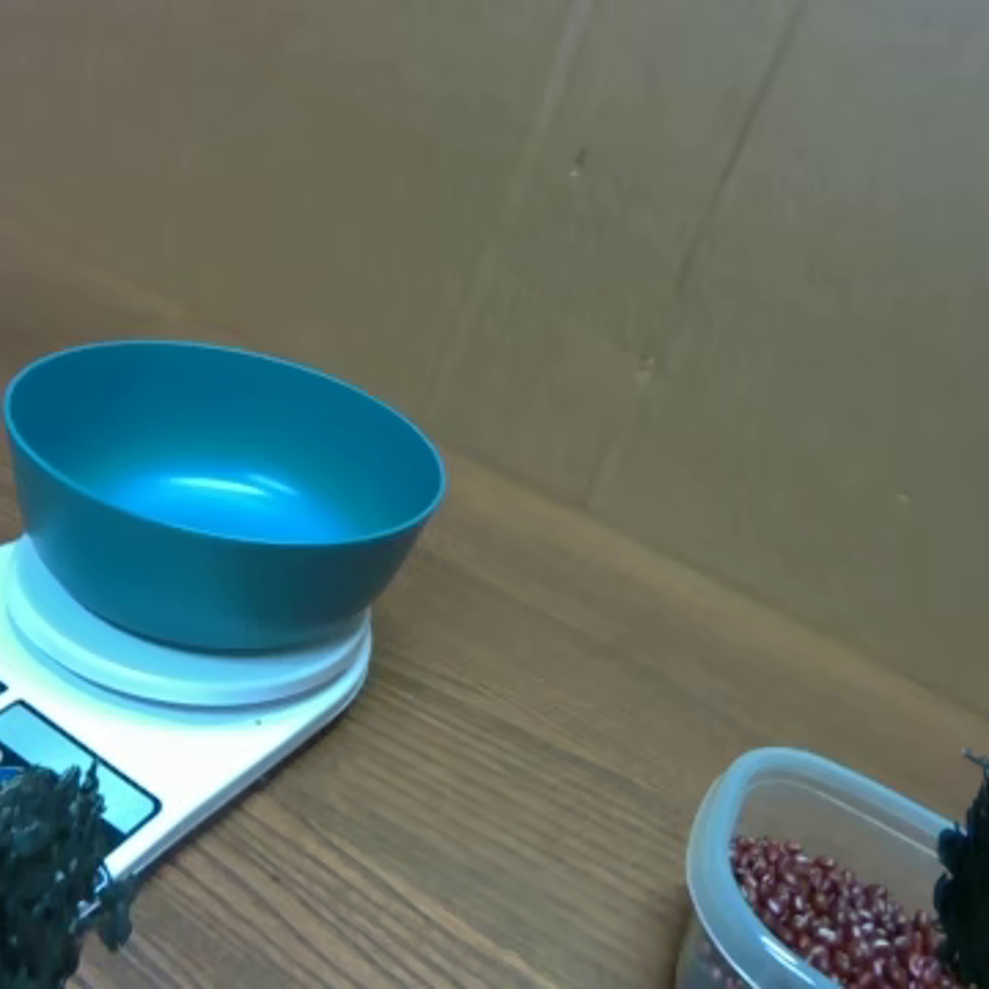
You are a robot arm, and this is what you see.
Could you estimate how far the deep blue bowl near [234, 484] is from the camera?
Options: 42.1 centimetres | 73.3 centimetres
42.1 centimetres
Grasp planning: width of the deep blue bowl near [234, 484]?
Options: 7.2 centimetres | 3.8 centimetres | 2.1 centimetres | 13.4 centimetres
13.4 centimetres
